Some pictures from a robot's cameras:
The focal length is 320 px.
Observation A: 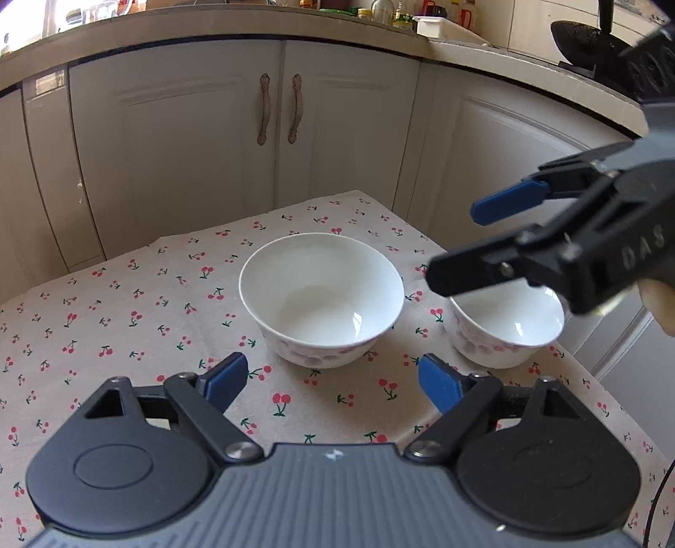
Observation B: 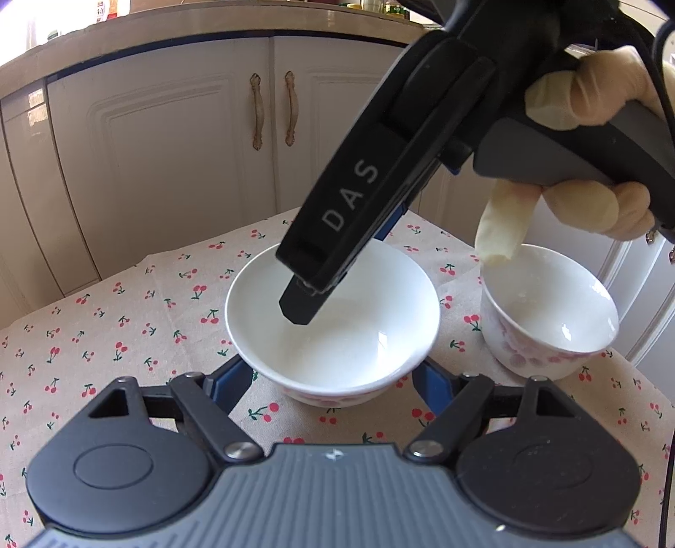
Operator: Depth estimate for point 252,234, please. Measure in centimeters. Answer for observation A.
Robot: about 33.0 centimetres
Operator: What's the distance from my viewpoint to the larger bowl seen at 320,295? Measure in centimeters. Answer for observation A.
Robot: about 25.8 centimetres
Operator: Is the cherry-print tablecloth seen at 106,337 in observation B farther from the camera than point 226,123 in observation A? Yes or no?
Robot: no
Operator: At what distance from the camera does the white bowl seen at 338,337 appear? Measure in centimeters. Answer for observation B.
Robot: about 17.9 centimetres
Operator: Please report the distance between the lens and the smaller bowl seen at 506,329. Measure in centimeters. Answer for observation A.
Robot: about 25.2 centimetres
